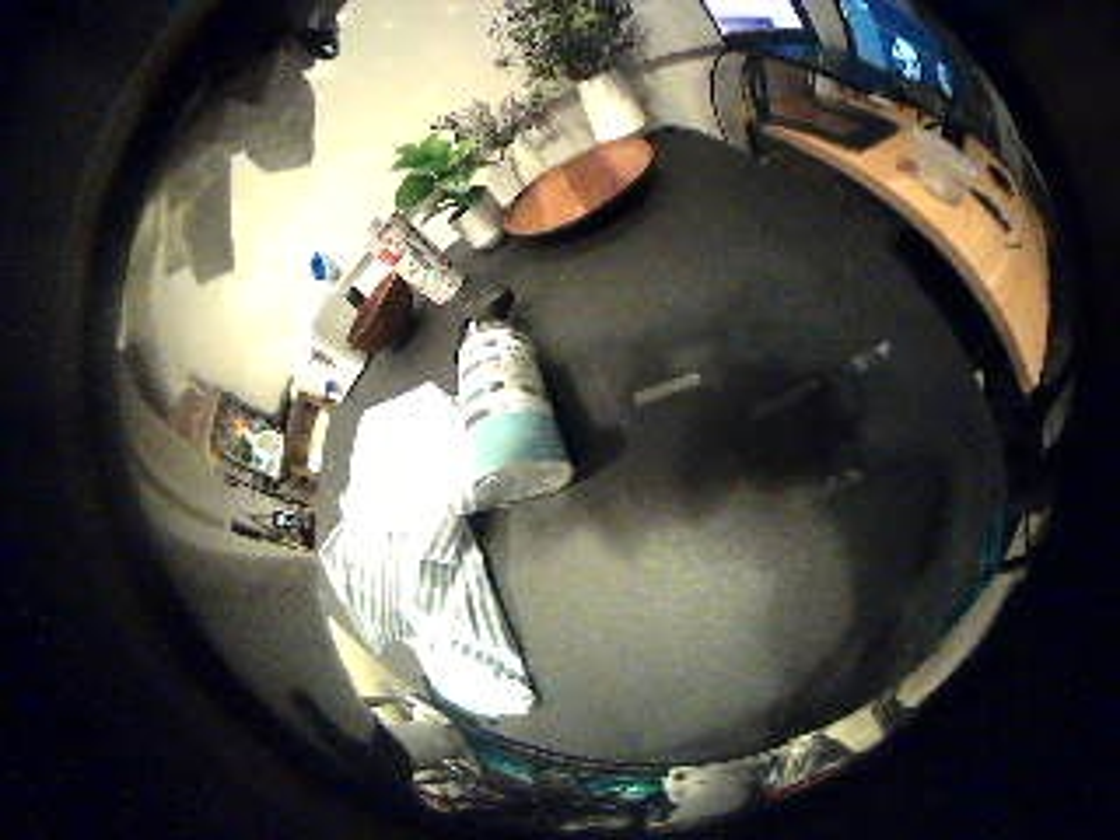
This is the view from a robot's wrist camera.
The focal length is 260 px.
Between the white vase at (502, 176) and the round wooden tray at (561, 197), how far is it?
27.6 centimeters
